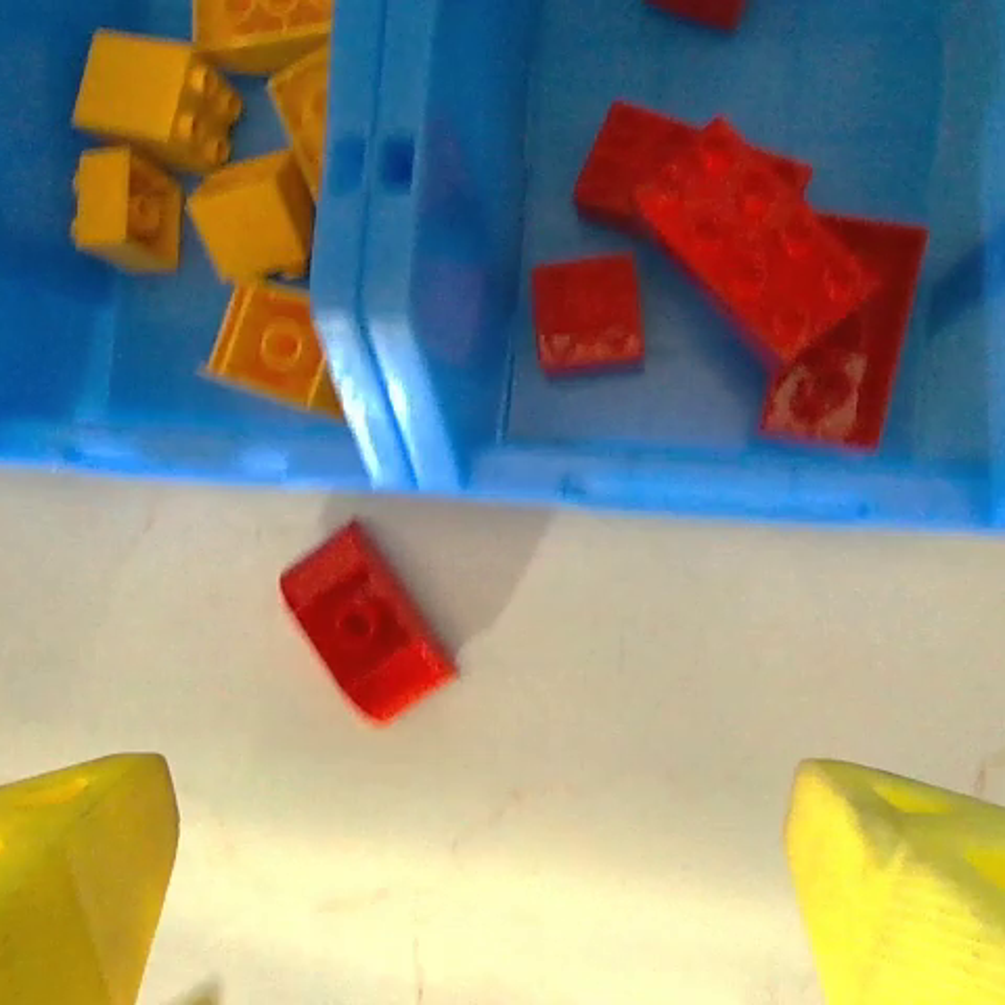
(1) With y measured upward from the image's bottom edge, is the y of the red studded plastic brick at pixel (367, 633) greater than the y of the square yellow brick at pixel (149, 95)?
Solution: No.
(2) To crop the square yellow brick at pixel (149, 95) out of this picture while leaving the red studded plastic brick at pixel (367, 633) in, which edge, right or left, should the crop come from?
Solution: Left.
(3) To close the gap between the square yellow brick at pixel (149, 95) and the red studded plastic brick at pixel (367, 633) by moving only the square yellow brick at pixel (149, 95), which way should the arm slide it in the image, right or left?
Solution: Right.
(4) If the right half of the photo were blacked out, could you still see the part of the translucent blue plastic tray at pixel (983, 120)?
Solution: No.
